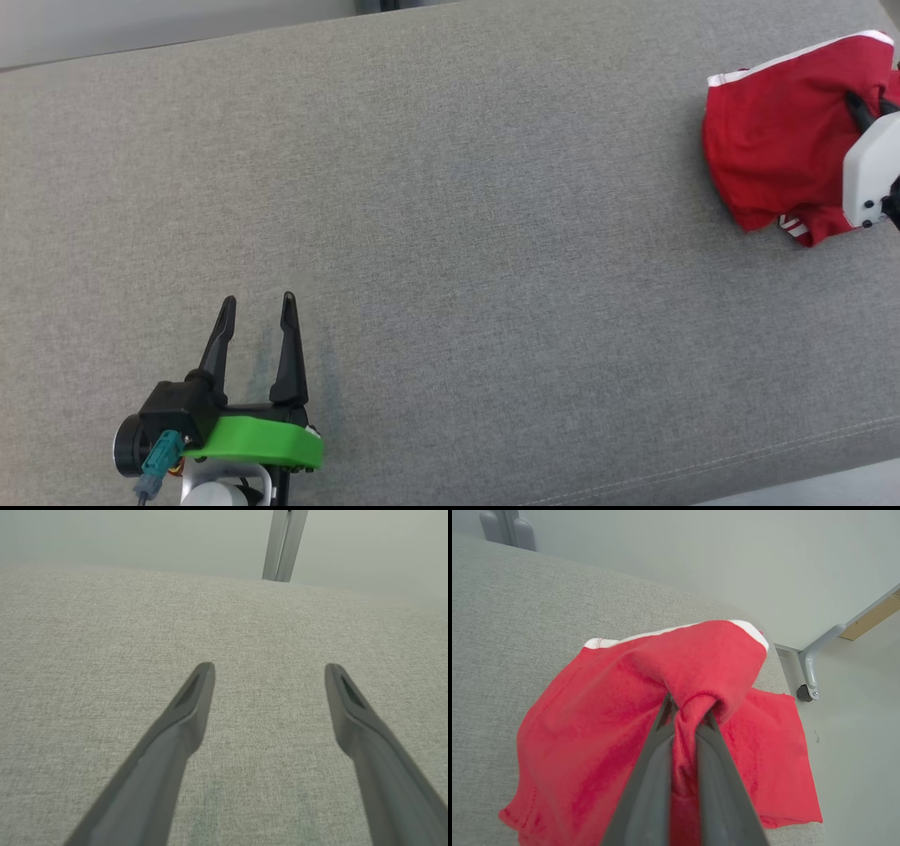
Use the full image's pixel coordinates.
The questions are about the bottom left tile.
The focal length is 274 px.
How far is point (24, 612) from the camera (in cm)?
23.2
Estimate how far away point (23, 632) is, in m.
0.212
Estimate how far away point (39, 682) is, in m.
0.178
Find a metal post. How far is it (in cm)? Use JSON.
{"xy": [290, 520], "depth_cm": 62.0}
